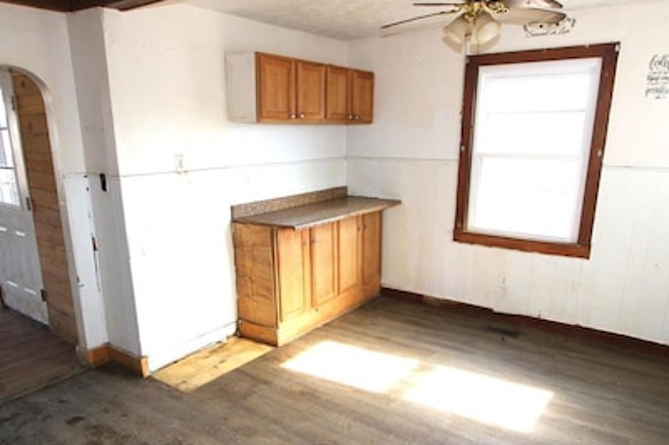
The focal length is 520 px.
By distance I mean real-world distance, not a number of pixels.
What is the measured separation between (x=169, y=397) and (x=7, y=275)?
7.89ft

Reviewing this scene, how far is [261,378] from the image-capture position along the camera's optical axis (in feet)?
11.4

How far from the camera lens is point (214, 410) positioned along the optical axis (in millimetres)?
3054

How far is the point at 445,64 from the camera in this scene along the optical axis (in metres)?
4.60

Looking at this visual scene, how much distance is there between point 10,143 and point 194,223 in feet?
5.23

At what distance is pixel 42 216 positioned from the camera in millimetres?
3872

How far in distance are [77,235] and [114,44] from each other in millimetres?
1278

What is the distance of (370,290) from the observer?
507 centimetres

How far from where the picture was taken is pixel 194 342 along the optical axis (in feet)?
12.7

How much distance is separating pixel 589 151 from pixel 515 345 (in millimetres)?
1575

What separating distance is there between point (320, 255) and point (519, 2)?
2.40 m

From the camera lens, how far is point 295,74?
414cm

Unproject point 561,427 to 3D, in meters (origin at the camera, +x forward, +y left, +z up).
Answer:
(2.91, -1.30, -1.18)

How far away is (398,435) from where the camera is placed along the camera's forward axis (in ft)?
9.18

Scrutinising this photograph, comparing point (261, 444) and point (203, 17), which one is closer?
point (261, 444)

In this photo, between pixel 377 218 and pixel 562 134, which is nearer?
pixel 562 134

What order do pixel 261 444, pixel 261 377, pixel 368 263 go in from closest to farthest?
1. pixel 261 444
2. pixel 261 377
3. pixel 368 263

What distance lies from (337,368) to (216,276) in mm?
1204

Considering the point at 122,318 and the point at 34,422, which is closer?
the point at 34,422

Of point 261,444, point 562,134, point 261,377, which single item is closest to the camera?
point 261,444

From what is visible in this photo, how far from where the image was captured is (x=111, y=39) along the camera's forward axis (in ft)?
10.5

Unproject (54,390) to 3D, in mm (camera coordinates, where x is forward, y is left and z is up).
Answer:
(3285, 1880, -1129)

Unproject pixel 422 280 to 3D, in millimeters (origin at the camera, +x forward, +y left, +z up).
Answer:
(4982, -841, -572)
